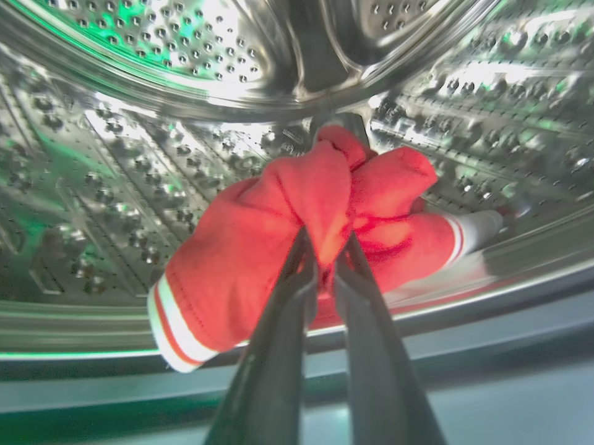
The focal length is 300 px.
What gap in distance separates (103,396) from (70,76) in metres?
0.297

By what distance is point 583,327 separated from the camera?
0.106 meters

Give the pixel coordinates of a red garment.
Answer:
(248, 247)

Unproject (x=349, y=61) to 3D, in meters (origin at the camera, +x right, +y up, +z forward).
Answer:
(0.062, 0.194, 0.355)

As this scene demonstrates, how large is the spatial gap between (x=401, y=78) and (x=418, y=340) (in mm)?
318

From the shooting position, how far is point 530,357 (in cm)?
11.8

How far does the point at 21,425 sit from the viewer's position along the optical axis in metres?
0.115

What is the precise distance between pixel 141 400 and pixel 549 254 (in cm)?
19.6

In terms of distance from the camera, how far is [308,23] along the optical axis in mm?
315

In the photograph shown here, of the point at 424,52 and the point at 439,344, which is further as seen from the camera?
the point at 424,52

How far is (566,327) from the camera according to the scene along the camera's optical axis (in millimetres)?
111

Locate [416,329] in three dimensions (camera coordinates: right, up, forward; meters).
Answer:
(0.062, -0.056, 0.154)

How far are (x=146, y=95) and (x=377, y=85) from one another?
0.863 ft

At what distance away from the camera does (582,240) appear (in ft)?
0.401

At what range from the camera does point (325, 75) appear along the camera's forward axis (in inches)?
14.49

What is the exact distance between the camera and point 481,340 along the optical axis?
0.133m

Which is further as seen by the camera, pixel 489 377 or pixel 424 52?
pixel 424 52
